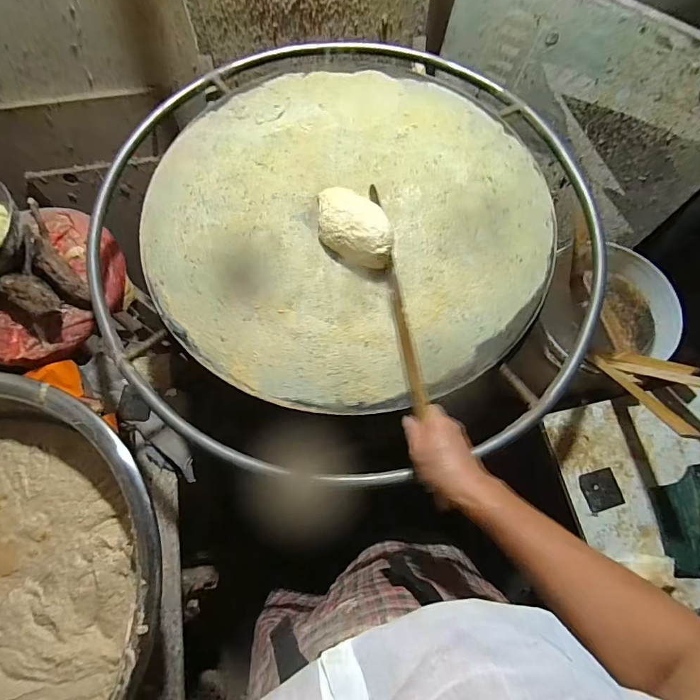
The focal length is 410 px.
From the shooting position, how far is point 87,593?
0.57 metres

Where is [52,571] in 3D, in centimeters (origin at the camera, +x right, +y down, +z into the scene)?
(-43.4, 32.2, 58.1)

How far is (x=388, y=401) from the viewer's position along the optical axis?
551 millimetres

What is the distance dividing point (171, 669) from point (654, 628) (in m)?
0.65

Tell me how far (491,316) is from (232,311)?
1.230ft

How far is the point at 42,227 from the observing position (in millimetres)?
783

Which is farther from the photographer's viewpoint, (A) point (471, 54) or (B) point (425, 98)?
(A) point (471, 54)

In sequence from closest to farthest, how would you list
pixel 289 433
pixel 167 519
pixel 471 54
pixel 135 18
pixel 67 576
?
pixel 67 576
pixel 167 519
pixel 135 18
pixel 471 54
pixel 289 433

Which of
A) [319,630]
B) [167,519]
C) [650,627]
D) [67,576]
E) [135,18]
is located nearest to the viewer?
[650,627]

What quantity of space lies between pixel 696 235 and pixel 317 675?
3.615 ft

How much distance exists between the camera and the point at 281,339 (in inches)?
22.77

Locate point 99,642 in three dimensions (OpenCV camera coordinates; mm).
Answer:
(-358, 416, 571)

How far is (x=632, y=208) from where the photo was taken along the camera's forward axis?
0.90 metres

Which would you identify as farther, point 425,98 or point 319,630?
point 425,98

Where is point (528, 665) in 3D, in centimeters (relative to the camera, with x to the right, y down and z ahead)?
(9.8, 17.3, 22.7)

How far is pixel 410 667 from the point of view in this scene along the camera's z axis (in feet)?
0.79

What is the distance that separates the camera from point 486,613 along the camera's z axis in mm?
277

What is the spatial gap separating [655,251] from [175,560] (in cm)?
112.8

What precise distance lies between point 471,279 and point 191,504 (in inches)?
41.82

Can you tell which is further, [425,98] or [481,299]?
[425,98]

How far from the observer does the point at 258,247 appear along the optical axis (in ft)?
2.04

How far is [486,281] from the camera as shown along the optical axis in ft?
2.02

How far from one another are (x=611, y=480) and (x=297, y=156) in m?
0.75
